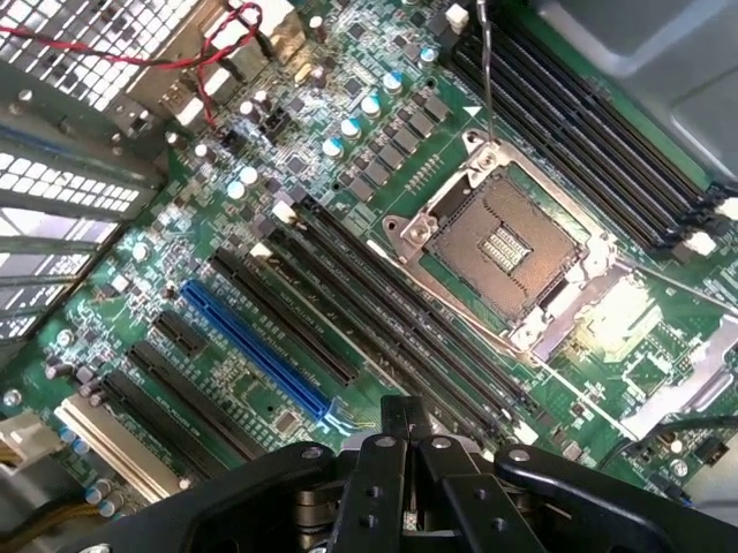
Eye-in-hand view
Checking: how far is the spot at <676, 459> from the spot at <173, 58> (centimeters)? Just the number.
29.3

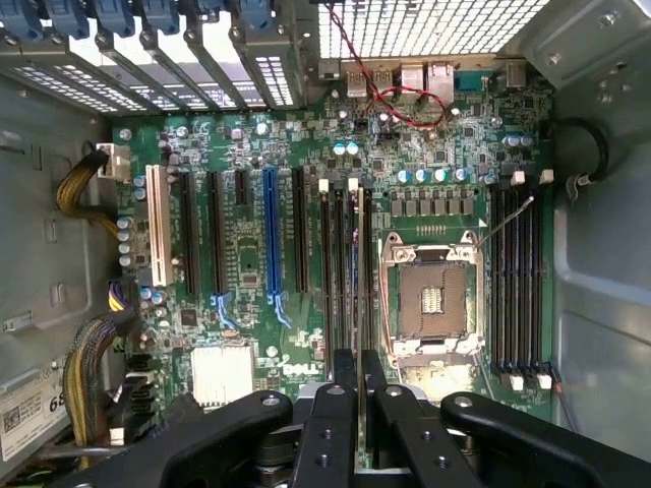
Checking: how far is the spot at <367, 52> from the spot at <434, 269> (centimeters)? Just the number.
15.6

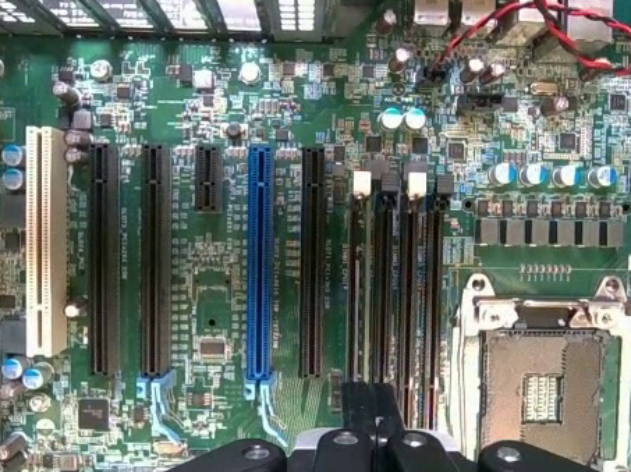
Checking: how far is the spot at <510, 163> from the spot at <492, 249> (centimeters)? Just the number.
3.6

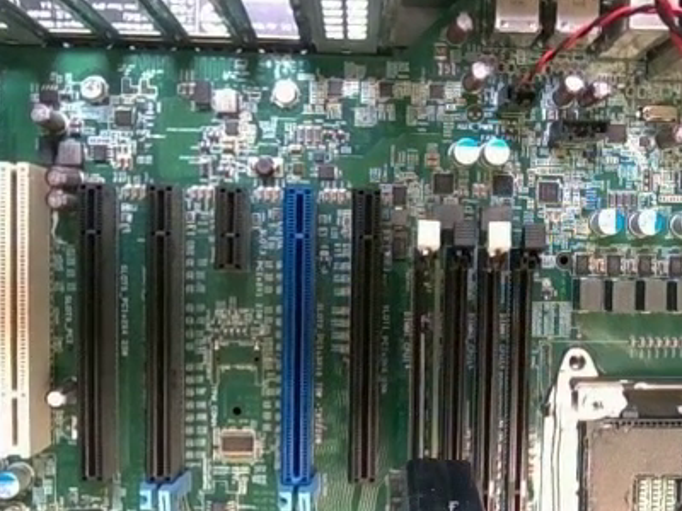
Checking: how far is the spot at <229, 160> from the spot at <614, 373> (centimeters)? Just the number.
14.0

